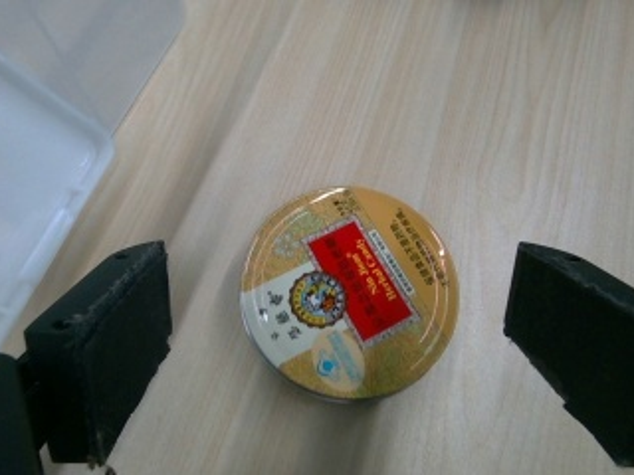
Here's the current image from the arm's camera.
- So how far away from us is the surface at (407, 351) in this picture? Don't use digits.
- Five inches
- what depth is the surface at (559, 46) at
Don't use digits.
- Eight inches
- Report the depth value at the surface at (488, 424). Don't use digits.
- Six inches
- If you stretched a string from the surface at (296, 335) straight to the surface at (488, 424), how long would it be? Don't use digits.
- Three inches
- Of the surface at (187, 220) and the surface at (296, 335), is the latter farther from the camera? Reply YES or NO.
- NO
